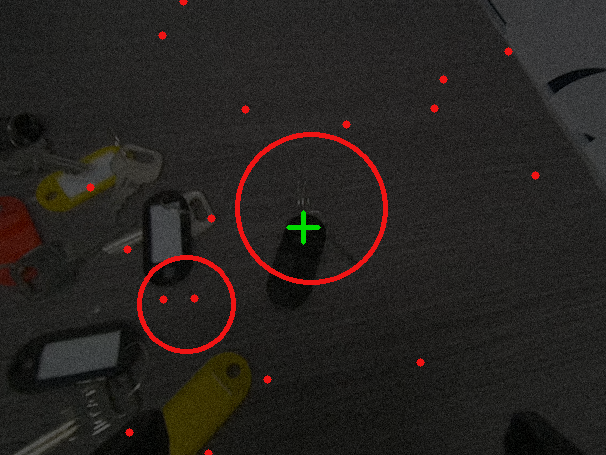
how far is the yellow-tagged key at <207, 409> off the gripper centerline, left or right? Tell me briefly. Something like 0.058 m to the left.
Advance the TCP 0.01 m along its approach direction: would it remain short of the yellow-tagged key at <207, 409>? yes
